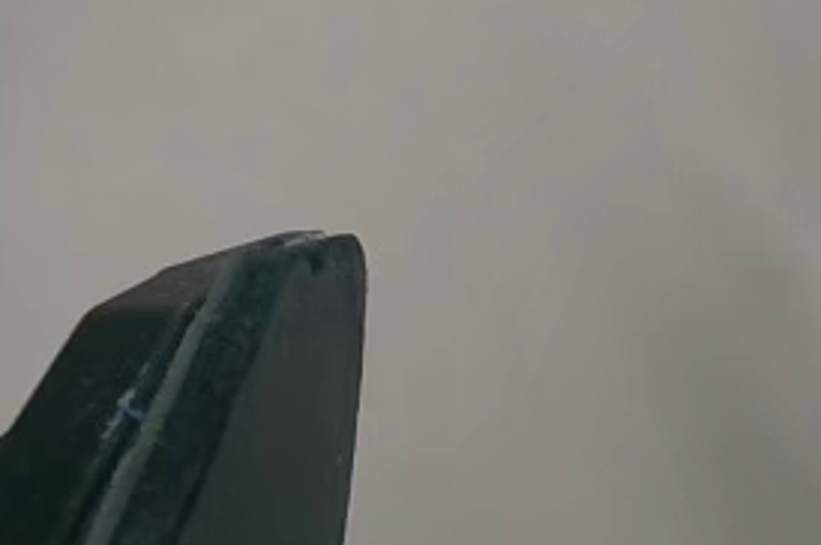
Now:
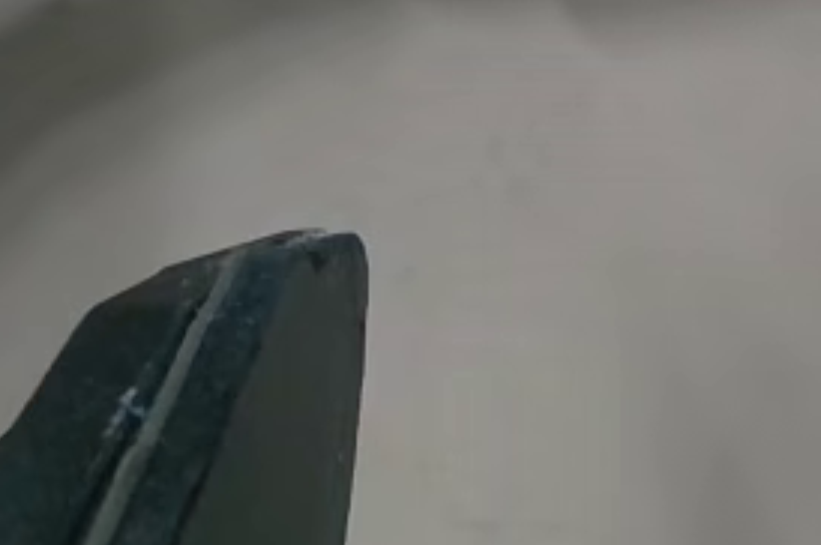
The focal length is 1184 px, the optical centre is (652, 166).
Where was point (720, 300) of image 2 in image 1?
out of view
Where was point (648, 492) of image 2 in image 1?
out of view
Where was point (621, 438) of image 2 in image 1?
out of view
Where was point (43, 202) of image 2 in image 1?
out of view
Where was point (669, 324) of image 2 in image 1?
out of view
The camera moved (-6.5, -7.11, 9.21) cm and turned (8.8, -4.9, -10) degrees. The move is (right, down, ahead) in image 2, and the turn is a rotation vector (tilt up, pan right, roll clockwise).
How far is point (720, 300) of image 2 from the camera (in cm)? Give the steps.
Same point in image 1: out of view, so can't triangulate
Estimated depth: about 25.5 cm
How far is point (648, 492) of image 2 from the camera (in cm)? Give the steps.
Same point in image 1: out of view, so can't triangulate
Estimated depth: about 21.6 cm
